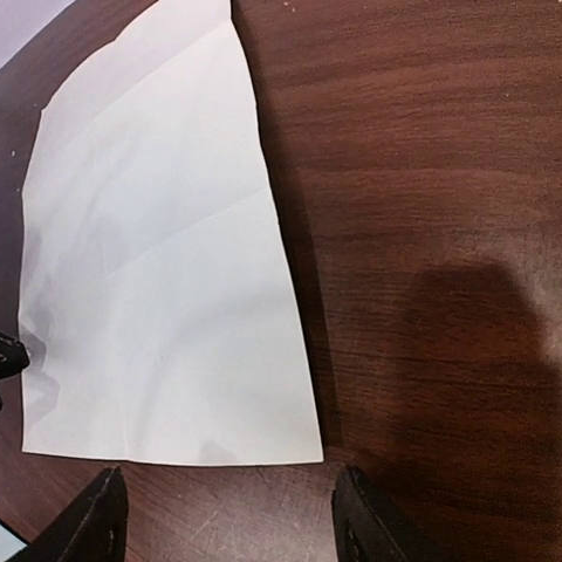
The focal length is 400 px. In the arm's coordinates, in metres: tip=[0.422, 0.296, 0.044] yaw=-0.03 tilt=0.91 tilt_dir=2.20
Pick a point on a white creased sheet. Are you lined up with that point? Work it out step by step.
White creased sheet: at (162, 334)
Where the gripper would land if lowered vertically: (286, 470)
Gap right in the picture ≈ -0.051 m
Gap up in the picture ≈ 0.047 m
Picture right, in the arm's axes = (cos(yaw), sin(yaw)) = (cos(-0.03), sin(-0.03)) = (1.000, -0.030)
Picture up, in the arm's axes = (-sin(yaw), cos(yaw)) = (0.030, 1.000)
Move = gap right * picture right + gap up * picture up = -0.051 * (1.000, -0.030) + 0.047 * (0.030, 1.000) = (-0.050, 0.049) m
Target = tip + move = (0.422, 0.296) + (-0.050, 0.049) = (0.372, 0.345) m
Distance to move = sqrt((-0.050)^2 + 0.049^2) = 0.070 m
Lined up (within 0.02 m)? 0.070 >= 0.02, so no
